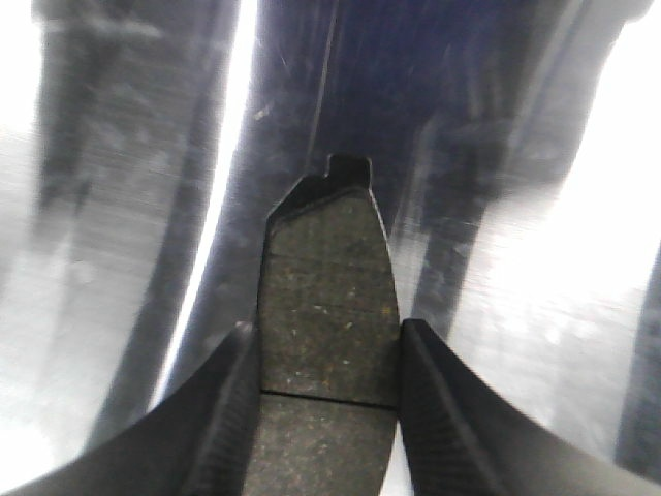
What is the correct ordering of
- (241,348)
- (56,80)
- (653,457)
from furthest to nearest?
(56,80) → (653,457) → (241,348)

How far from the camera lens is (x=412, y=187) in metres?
0.230

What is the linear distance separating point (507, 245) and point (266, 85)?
13.1 centimetres

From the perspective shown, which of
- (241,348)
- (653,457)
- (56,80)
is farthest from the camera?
(56,80)

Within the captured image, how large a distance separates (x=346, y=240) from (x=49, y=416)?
0.191m

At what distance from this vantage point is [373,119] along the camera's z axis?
234 mm

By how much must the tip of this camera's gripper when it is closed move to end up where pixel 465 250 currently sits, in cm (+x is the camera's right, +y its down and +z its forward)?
(6.0, -2.1, 10.7)

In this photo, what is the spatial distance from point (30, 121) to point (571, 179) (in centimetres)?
24.7

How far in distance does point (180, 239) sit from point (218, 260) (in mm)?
20

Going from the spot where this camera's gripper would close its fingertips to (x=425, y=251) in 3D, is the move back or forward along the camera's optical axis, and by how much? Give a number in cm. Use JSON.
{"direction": "forward", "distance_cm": 10.7}

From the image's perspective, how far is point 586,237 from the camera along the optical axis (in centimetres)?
22.5

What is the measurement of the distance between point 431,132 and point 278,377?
0.150 metres

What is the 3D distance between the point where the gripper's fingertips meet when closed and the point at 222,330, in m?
0.122

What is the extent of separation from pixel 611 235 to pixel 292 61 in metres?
0.161

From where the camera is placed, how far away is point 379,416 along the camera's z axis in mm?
117

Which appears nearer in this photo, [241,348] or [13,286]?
[241,348]

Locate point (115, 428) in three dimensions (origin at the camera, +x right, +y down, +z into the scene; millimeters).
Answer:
(-97, 89, 231)

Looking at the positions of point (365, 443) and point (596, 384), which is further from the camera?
point (596, 384)

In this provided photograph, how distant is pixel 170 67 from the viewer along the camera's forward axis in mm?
239

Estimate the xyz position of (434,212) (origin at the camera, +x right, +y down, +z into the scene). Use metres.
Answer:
(0.046, -0.008, 0.229)

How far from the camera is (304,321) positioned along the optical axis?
0.116 metres

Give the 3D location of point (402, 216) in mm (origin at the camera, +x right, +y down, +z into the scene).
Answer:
(32, -6, 229)

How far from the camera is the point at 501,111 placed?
23.0cm

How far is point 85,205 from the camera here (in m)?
0.237

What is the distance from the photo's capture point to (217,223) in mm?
234

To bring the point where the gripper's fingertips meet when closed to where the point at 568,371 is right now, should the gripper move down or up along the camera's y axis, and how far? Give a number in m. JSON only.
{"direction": "down", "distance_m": 0.031}
